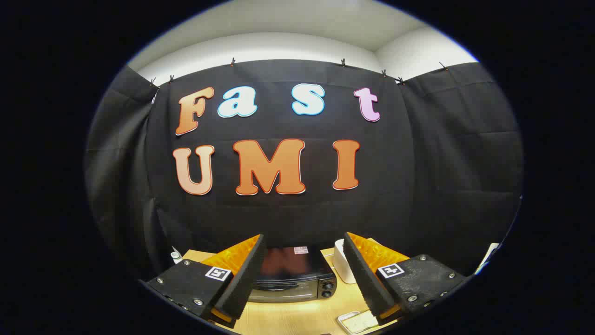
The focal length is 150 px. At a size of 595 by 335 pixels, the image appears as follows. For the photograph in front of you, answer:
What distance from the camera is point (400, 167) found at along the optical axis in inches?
33.41

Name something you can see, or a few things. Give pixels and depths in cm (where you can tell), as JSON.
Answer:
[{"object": "wooden table", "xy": [297, 318]}, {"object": "white container", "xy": [343, 267], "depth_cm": 45.9}, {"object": "small tray", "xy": [358, 322]}]

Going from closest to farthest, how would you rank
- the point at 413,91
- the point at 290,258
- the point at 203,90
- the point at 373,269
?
1. the point at 373,269
2. the point at 290,258
3. the point at 203,90
4. the point at 413,91

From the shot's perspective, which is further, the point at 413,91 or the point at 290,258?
the point at 413,91

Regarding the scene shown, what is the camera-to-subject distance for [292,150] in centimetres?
72.7

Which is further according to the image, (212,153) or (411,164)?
(411,164)

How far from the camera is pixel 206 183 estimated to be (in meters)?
0.69

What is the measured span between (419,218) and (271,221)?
3.477 ft

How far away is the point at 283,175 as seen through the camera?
729mm

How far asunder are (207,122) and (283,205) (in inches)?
25.76

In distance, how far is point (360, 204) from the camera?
0.81 meters

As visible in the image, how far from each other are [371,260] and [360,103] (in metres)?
0.95

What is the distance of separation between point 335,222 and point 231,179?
23.93 inches

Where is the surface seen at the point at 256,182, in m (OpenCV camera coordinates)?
(-0.220, 0.050, 0.719)

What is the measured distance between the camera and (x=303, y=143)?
73.6 cm

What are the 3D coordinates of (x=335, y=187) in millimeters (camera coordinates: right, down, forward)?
(176, 81, 780)

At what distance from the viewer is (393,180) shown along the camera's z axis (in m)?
0.84

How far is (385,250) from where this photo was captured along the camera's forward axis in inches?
3.74
